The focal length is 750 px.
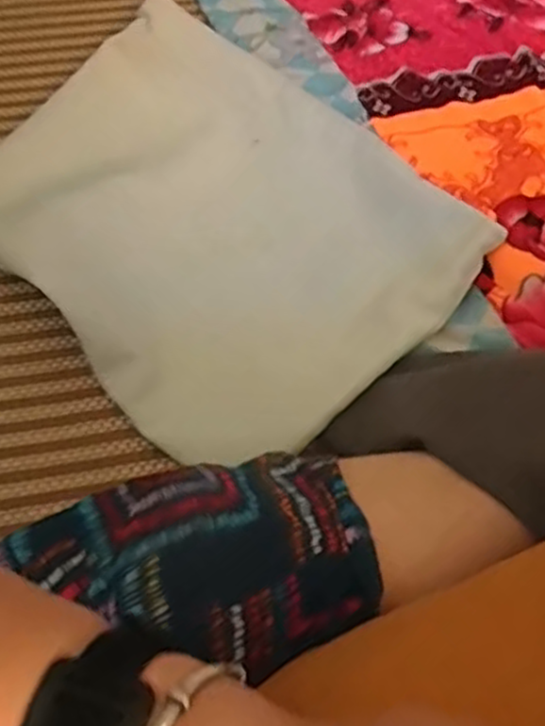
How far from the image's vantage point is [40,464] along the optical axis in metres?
0.586

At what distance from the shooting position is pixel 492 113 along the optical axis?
0.751m

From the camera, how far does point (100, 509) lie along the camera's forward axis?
418 mm

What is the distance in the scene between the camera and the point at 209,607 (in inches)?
15.43

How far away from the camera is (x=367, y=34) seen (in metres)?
0.802

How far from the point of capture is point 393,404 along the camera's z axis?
548mm

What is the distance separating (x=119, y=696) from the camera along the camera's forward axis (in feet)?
0.802

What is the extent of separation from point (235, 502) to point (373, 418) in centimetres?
17.4

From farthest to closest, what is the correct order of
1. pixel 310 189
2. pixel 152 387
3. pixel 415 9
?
pixel 415 9
pixel 310 189
pixel 152 387

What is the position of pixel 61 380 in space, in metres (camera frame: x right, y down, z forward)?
(-0.173, 0.014, 0.623)

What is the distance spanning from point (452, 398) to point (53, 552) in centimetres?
27.3

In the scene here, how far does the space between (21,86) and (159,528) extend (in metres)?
0.568

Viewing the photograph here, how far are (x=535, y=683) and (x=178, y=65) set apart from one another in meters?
0.633

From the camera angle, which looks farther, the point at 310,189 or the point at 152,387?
the point at 310,189

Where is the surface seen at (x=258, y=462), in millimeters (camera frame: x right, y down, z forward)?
(-9, 62, 476)

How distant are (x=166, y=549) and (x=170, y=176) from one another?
0.414 m

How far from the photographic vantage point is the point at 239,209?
2.274 feet

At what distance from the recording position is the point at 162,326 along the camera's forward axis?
0.624 m

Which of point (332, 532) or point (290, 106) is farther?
point (290, 106)

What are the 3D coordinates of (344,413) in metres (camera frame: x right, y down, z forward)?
(0.054, 0.037, 0.570)

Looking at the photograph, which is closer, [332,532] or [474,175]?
[332,532]

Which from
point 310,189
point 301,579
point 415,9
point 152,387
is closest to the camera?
point 301,579

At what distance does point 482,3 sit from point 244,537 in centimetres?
70.4
